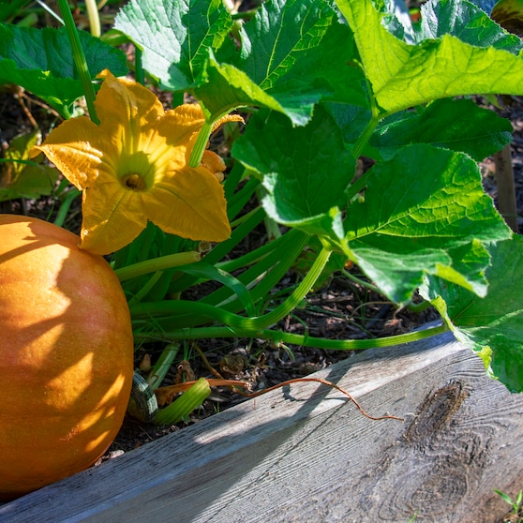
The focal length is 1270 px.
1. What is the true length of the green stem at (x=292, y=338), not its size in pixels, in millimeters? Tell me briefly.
It's about 295 millimetres long.
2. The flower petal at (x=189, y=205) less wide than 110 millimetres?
yes
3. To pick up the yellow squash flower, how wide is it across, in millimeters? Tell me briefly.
I'd say 153 millimetres.
